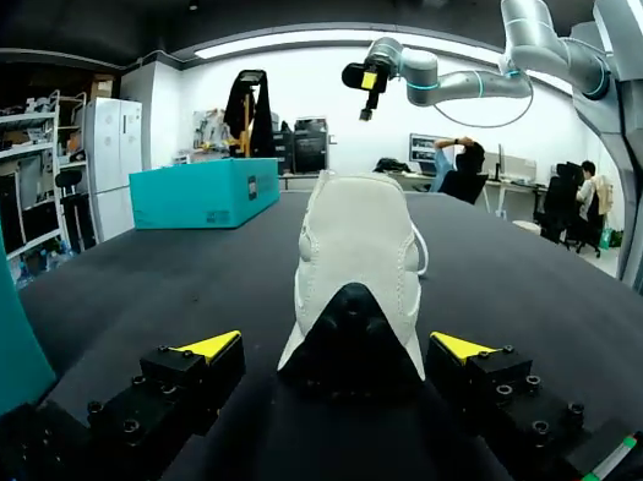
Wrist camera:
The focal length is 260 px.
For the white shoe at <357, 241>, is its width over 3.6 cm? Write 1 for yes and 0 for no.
1

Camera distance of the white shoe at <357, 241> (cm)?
11.6

